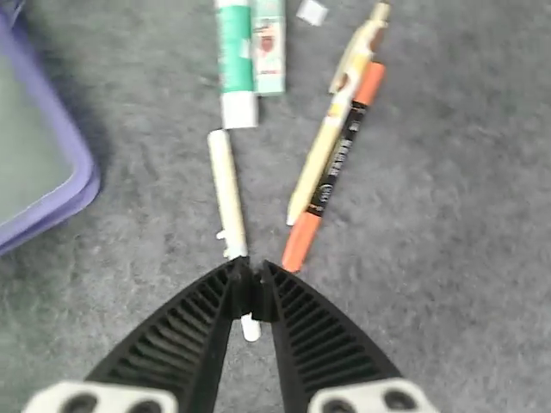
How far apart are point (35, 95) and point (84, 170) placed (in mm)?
58

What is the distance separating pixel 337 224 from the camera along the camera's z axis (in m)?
0.259

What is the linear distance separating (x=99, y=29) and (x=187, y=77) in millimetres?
59

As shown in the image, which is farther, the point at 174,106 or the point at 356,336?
the point at 174,106

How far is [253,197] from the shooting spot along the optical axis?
25.7 cm

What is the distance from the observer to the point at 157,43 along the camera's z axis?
24.0 centimetres

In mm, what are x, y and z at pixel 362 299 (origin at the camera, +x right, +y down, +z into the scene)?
(62, 66, 267)

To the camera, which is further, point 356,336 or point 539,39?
point 539,39

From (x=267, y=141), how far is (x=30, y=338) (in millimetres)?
209

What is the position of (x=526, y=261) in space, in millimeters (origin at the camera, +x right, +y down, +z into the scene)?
(167, 38, 258)

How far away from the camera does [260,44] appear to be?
0.218 metres

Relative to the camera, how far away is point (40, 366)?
272 millimetres

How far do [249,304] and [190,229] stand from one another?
136 millimetres

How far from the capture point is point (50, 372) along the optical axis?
27.4cm

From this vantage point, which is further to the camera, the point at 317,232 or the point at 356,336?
the point at 317,232

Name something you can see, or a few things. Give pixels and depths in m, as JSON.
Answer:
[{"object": "orange-and-black marker", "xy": [336, 164], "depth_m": 0.244}, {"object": "cream pen", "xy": [225, 194], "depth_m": 0.246}, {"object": "green-and-white glue stick", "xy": [234, 60], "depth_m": 0.221}]

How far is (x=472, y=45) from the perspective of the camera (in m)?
0.238

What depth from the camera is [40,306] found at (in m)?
0.262
